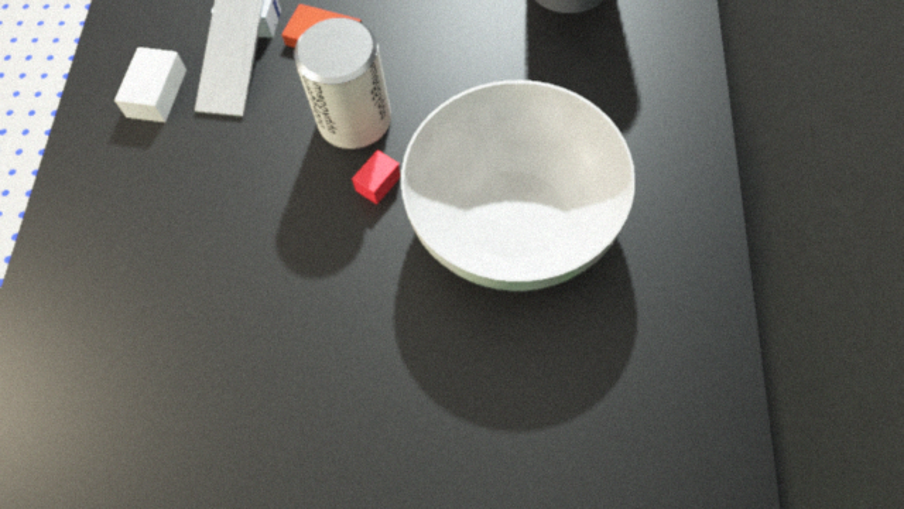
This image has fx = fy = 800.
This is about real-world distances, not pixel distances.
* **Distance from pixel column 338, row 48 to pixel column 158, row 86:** 21 cm
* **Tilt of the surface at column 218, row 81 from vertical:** 73°
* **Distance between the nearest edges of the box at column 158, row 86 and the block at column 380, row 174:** 22 cm
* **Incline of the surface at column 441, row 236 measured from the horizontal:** 41°
